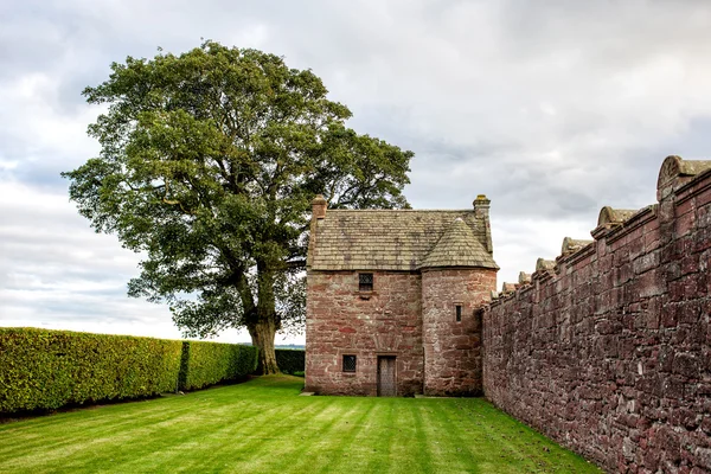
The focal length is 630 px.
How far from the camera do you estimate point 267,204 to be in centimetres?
2894

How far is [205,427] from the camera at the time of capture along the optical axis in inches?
562

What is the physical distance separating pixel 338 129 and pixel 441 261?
11280 mm

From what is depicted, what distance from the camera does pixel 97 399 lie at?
59.7ft

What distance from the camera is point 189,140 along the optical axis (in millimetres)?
27609

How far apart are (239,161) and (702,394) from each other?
25.6 meters

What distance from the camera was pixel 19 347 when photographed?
14.2 meters

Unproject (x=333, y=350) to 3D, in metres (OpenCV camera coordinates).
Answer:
(-0.87, 4.47, 24.77)

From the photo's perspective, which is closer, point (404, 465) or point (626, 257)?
point (626, 257)

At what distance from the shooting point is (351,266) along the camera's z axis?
2505 cm

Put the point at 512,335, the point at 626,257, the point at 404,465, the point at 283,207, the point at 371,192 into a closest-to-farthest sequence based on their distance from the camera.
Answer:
the point at 626,257, the point at 404,465, the point at 512,335, the point at 283,207, the point at 371,192

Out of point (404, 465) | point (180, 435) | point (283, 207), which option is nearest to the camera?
point (404, 465)

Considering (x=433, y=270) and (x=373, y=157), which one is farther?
(x=373, y=157)

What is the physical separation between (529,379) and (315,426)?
16.9 feet

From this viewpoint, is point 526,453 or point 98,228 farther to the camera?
point 98,228

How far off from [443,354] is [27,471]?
16.0 metres

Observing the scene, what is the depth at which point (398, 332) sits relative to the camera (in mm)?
24734

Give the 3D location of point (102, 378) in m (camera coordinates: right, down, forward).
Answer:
(-7.12, 3.99, 17.64)

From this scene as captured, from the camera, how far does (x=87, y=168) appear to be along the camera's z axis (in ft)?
95.9

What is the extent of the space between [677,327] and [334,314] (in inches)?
728

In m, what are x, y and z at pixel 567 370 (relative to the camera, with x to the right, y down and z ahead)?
(3.93, 2.47, 11.63)

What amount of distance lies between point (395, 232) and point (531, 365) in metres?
12.8

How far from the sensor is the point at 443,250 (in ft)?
79.3
